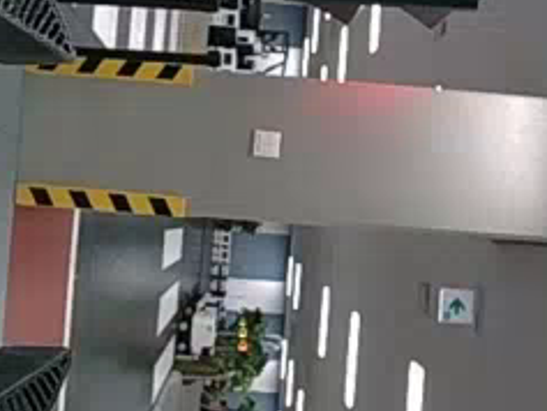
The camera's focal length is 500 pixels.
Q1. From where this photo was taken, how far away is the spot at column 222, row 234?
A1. 12.52 m or so.

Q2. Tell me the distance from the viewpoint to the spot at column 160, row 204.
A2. It's roughly 2.33 m from the lens.

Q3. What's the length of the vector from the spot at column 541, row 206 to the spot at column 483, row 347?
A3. roughly 1.27 m

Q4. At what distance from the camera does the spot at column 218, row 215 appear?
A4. 2.33 m.

